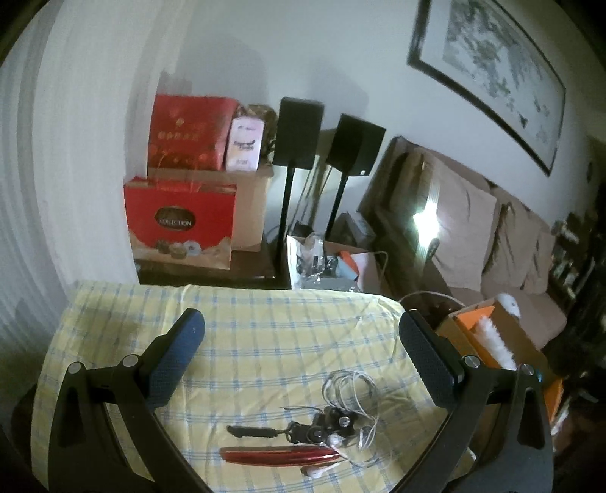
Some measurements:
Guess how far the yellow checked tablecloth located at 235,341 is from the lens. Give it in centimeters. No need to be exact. Around 29 centimeters
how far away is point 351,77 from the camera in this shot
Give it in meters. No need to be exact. Around 0.81 meters
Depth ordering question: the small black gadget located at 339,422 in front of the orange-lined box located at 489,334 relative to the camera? Yep
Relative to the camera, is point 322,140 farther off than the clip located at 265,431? Yep
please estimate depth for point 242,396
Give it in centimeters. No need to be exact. Around 23 centimeters
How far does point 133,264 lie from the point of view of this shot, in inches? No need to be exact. Around 19 inches
